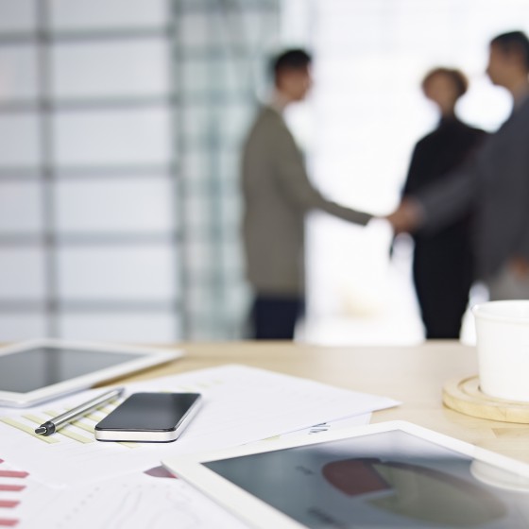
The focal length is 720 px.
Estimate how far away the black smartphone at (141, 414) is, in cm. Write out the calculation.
Opposite edges: (95, 437), (201, 396)
Real span across the line of sight ~ 8.9 cm
Span in the image = sqrt((201 - 95)**2 + (437 - 396)**2) = 114 px
Depth = focal length * real span / span in the image = 720 * 8.9 / 114 = 56.2 cm
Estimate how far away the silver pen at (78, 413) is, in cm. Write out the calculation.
Opposite edges: (37, 434), (123, 387)
Real span across the line of sight ~ 8.1 cm
Span in the image = sqrt((123 - 37)**2 + (434 - 387)**2) = 98 px
Depth = focal length * real span / span in the image = 720 * 8.1 / 98 = 59.5 cm
